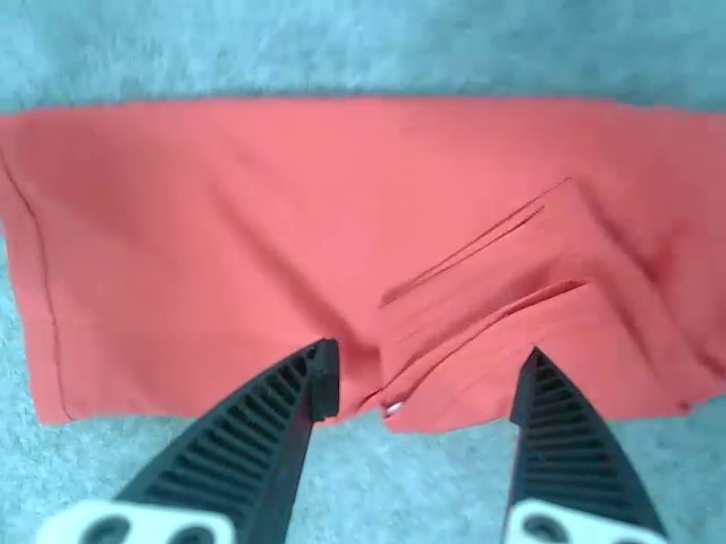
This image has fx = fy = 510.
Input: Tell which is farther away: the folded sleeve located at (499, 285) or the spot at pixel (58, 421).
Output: Looks like the spot at pixel (58, 421).
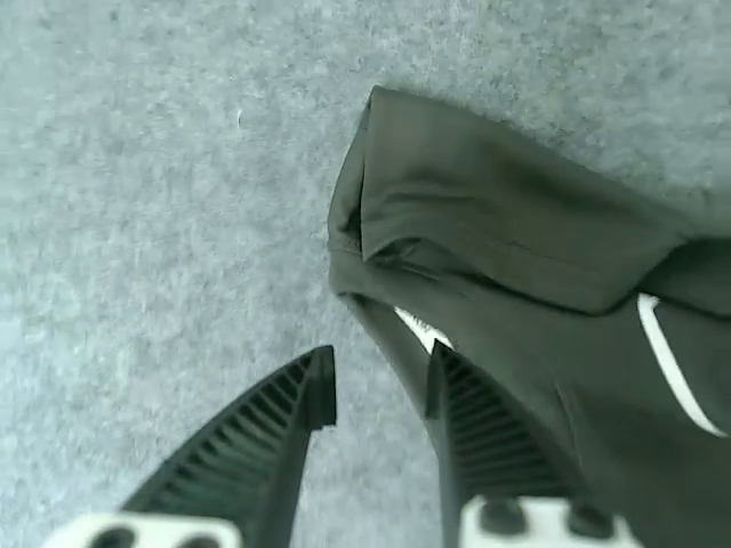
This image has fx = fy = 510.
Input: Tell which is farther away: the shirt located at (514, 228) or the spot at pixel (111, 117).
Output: Looks like the spot at pixel (111, 117).
